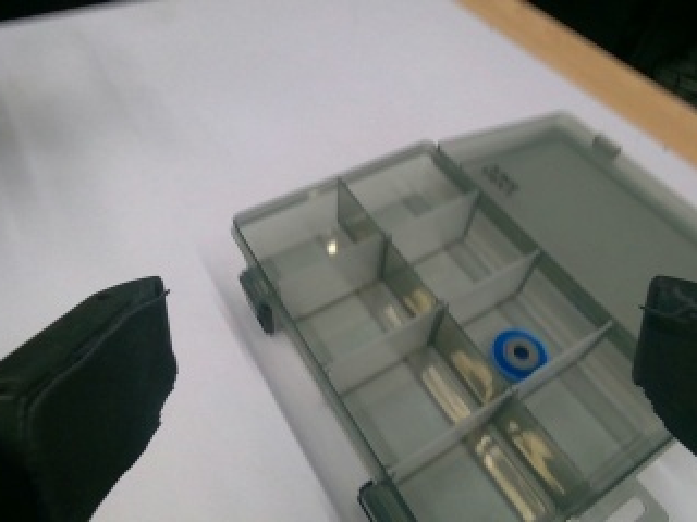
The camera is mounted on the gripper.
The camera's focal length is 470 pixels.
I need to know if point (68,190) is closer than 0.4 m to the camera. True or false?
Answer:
True.
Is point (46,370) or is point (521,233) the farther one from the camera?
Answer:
Point (521,233).
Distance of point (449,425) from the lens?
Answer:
0.229 m.
